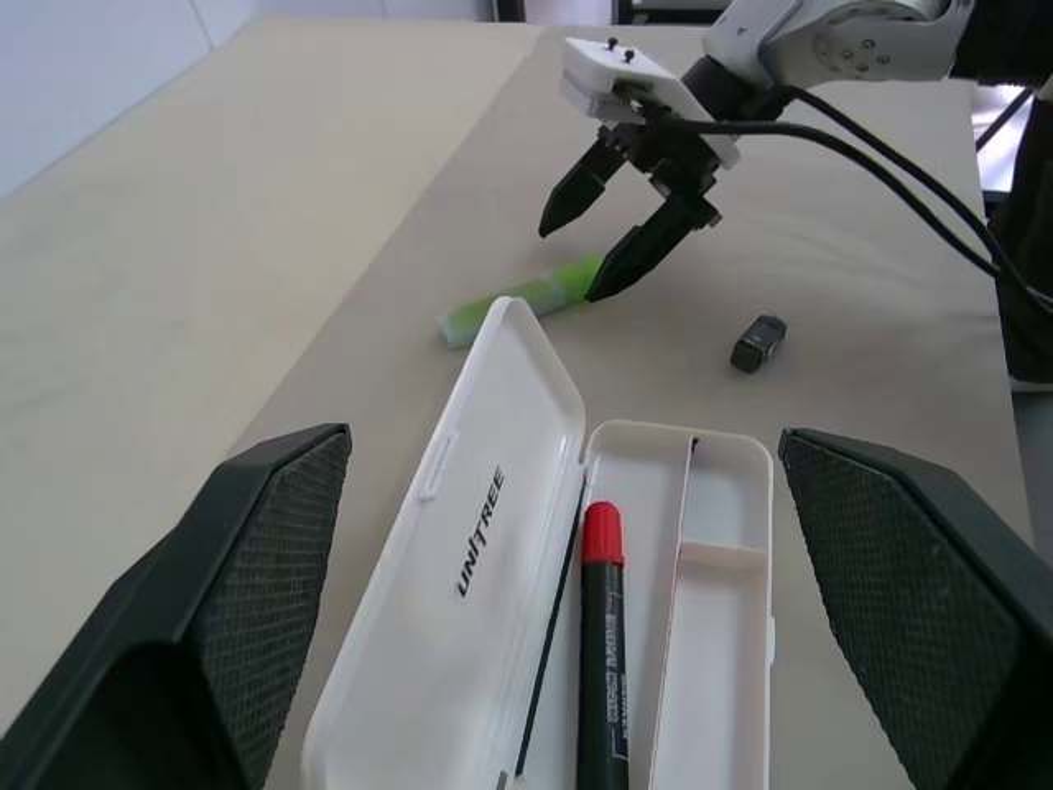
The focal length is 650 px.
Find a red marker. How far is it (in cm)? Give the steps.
Pixel: (604, 639)
Edges: (581, 645), (624, 645)
Size in pixels = 624 - 581 = 43 px
True size ~ 1.6 cm
Depth = focal length * true size / size in pixels = 650 * 1.6 / 43 = 24.2 cm
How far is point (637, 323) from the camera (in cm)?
38.1
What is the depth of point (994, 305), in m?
0.358
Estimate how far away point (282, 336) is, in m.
0.414
